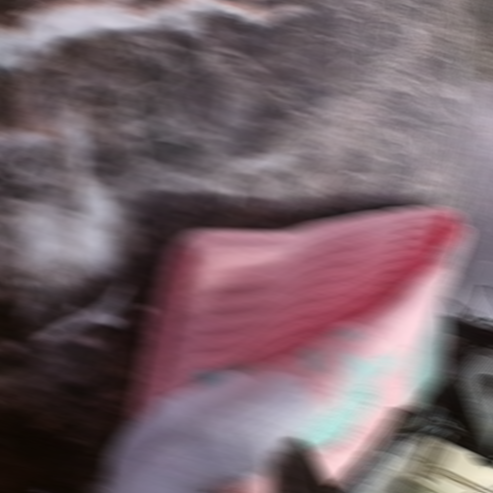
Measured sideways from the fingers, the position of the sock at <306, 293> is 17 mm right.
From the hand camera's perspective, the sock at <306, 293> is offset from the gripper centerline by 23 mm up.
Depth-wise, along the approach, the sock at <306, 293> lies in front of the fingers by 29 mm.
